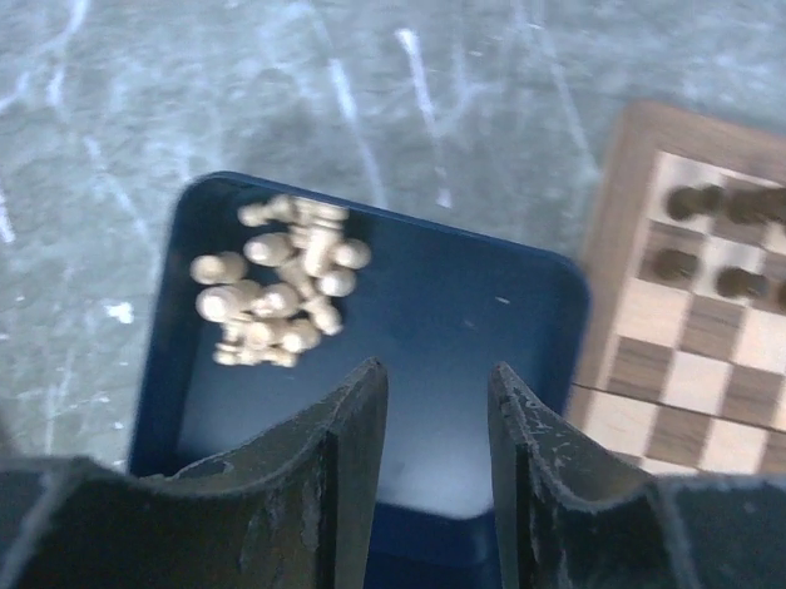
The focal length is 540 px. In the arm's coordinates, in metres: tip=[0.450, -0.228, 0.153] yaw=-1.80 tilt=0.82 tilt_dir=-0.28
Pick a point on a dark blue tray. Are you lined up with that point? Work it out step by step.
Dark blue tray: at (469, 301)
Spot straight below the gripper: (434, 318)
Error right in the picture ≈ 0.019 m
Error up in the picture ≈ 0.008 m
Picture right, in the arm's axes = (cos(yaw), sin(yaw)) = (cos(-1.80), sin(-1.80)) = (-0.227, -0.974)
Picture up, in the arm's axes = (-sin(yaw), cos(yaw)) = (0.974, -0.227)
Move = error right × picture right + error up × picture up = 0.019 × (-0.227, -0.974) + 0.008 × (0.974, -0.227) = (0.003, -0.020) m
New position = tip + move = (0.450, -0.228) + (0.003, -0.020) = (0.453, -0.248) m
Length of the move = √(0.003² + (-0.020)²) = 0.02022 m
Lined up (within 0.02 m)? 0.02022 ≥ 0.02, so no
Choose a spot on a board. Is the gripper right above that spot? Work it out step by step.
Board: at (731, 387)
Spot straight below the gripper: (434, 318)
Error right in the picture ≈ 0.153 m
Error up in the picture ≈ -0.033 m
Picture right, in the arm's axes = (cos(yaw), sin(yaw)) = (cos(-1.80), sin(-1.80)) = (-0.227, -0.974)
Picture up, in the arm's axes = (-sin(yaw), cos(yaw)) = (0.974, -0.227)
Move = error right × picture right + error up × picture up = 0.153 × (-0.227, -0.974) + (-0.033) × (0.974, -0.227) = (-0.067, -0.142) m
New position = tip + move = (0.450, -0.228) + (-0.067, -0.142) = (0.383, -0.370) m
Length of the move = √((-0.067)² + (-0.142)²) = 0.157 m
Lined up (within 0.02 m)? 0.157 ≥ 0.02, so no
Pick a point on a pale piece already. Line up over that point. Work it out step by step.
Pale piece already: at (214, 268)
Spot straight below the gripper: (434, 318)
Error right in the picture ≈ -0.102 m
Error up in the picture ≈ 0.025 m
Picture right, in the arm's axes = (cos(yaw), sin(yaw)) = (cos(-1.80), sin(-1.80)) = (-0.227, -0.974)
Picture up, in the arm's axes = (-sin(yaw), cos(yaw)) = (0.974, -0.227)
Move = error right × picture right + error up × picture up = -0.102 × (-0.227, -0.974) + 0.025 × (0.974, -0.227) = (0.048, 0.094) m
New position = tip + move = (0.450, -0.228) + (0.048, 0.094) = (0.498, -0.134) m
Length of the move = √(0.048² + 0.094²) = 0.106 m
Lined up before the move (within 0.02 m)? 0.106 ≥ 0.02, so no
